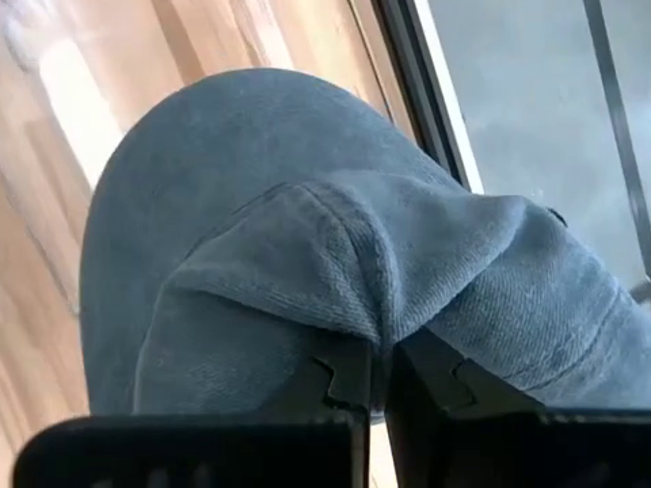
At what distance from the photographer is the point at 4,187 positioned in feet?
0.79

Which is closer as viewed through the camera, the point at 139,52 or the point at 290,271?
the point at 290,271

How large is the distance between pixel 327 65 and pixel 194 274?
235 mm

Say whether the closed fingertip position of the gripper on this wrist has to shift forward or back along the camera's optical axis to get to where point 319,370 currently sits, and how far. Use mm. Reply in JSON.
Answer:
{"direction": "back", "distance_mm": 39}

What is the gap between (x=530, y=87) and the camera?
1389 mm

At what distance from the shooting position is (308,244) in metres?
0.09

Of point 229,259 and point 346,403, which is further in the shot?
point 229,259

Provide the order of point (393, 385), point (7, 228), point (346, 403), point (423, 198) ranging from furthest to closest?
1. point (7, 228)
2. point (423, 198)
3. point (393, 385)
4. point (346, 403)

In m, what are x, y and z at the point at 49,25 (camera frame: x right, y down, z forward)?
(-0.153, -0.121, 0.244)

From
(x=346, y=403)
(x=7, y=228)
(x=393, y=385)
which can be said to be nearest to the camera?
(x=346, y=403)

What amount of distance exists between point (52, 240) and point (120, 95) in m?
0.09

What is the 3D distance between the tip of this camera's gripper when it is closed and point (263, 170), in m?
0.05

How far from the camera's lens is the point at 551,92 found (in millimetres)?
1418

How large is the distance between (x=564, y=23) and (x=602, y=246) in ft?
2.53

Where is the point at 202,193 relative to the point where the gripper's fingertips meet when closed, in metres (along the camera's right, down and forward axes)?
(-0.048, -0.033, 0.018)

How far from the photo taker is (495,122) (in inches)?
53.17

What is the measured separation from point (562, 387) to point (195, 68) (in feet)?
0.85

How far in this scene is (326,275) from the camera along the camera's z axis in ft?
0.29

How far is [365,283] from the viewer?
87 mm

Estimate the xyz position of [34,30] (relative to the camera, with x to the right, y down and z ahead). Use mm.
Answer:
(-159, -117, 242)

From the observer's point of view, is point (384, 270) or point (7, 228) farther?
point (7, 228)

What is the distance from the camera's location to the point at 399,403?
78mm

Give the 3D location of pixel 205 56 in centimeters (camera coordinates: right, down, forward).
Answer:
(-7.4, -11.6, 27.1)

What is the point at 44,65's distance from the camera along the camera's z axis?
0.24m

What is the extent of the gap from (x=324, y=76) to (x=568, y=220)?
4.720 feet

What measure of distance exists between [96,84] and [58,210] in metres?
0.07

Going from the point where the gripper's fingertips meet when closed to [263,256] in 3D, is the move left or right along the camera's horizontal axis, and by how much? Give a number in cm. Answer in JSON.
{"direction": "left", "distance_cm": 2.7}
